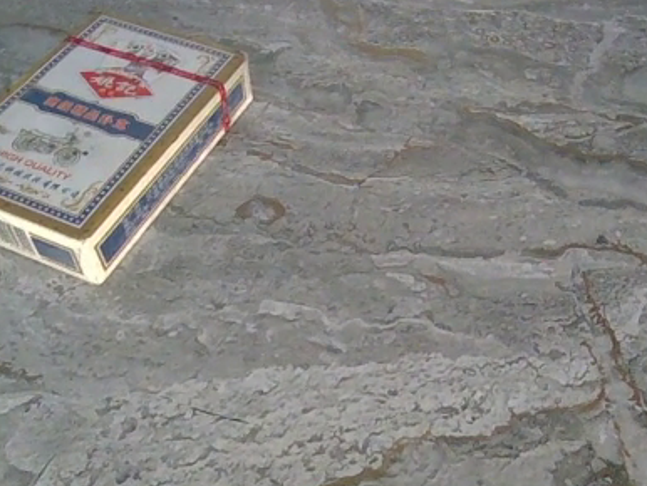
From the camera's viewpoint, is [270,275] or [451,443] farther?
[270,275]

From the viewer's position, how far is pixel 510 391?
0.533ft

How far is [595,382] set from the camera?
0.16m

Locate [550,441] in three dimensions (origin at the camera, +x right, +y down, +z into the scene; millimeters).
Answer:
(55, 48, 154)

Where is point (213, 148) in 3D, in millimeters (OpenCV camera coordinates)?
(-36, -31, 218)

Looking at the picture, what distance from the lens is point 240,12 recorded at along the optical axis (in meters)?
0.27

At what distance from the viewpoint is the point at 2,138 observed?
195 millimetres

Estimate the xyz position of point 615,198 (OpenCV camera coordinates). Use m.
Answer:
(0.093, -0.014, 0.204)

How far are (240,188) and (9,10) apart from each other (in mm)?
138

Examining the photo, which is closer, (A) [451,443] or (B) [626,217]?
(A) [451,443]

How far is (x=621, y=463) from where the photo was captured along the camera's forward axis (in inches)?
5.90

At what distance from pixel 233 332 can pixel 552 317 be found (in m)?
0.09

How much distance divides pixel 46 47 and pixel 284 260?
5.40 inches

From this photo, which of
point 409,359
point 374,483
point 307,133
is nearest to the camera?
point 374,483

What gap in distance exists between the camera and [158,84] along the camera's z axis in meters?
0.21

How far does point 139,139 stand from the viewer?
19.5 cm

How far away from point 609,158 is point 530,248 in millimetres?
52

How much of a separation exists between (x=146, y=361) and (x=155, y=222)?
0.05 meters

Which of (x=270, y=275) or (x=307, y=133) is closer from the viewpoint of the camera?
(x=270, y=275)

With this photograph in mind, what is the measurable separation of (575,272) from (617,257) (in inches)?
0.60

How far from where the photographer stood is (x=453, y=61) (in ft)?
0.82

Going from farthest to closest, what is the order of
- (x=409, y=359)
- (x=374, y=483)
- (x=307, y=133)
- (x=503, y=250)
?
1. (x=307, y=133)
2. (x=503, y=250)
3. (x=409, y=359)
4. (x=374, y=483)

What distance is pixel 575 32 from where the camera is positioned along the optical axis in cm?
26.2
